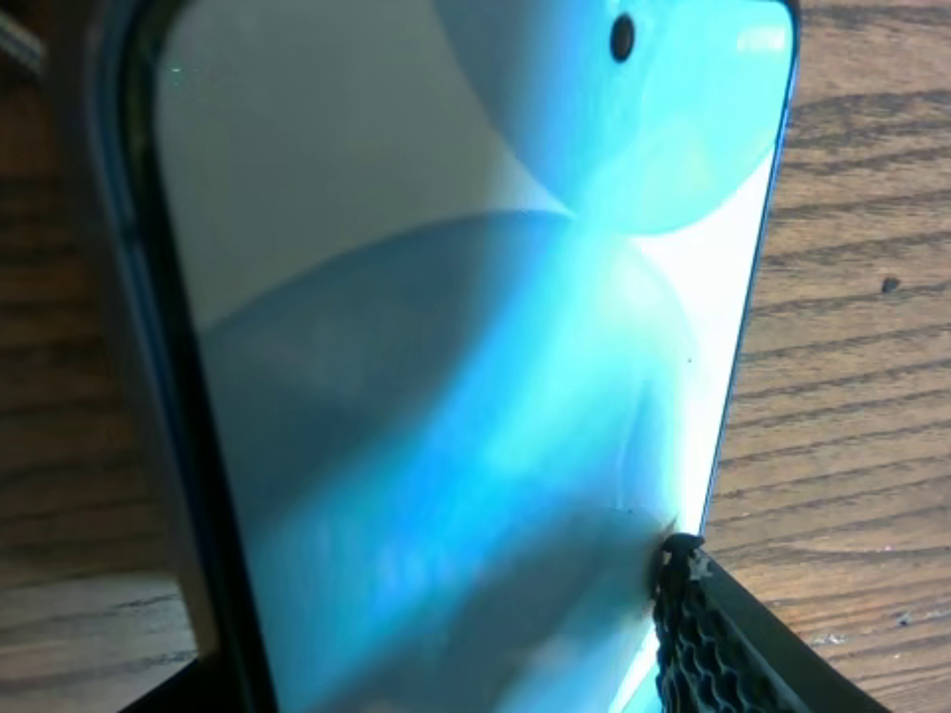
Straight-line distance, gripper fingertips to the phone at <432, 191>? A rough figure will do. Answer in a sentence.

The straight-line distance between the gripper tips and the phone at <432, 191> is 2 in.

